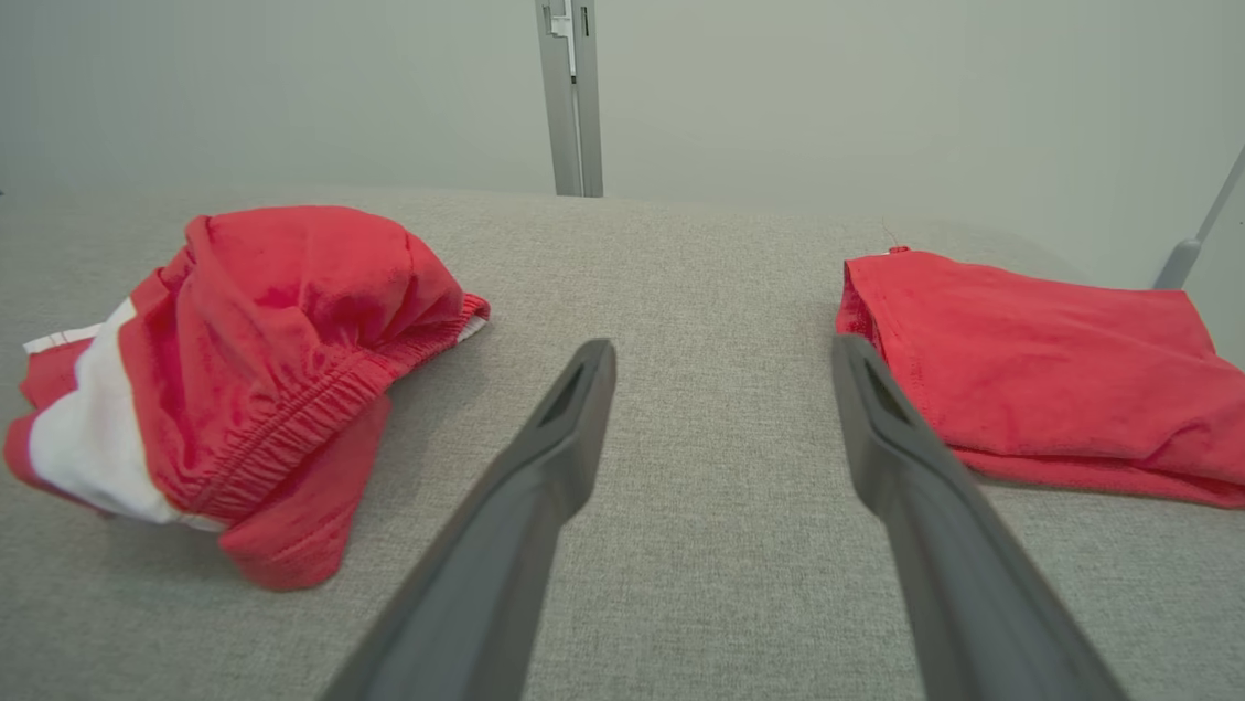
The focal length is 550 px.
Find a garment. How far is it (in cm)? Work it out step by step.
Location: (275, 357)
Edge pixels: (144, 520), (332, 207)
Span in the image = sqrt((332 - 144)^2 + (520 - 207)^2) = 365 px
True span ≈ 12.9 cm
Depth = focal length * true span / span in the image = 550 * 12.9 / 365 = 19.4 cm
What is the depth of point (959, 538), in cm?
6.6
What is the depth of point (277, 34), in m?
0.739
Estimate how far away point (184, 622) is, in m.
0.184
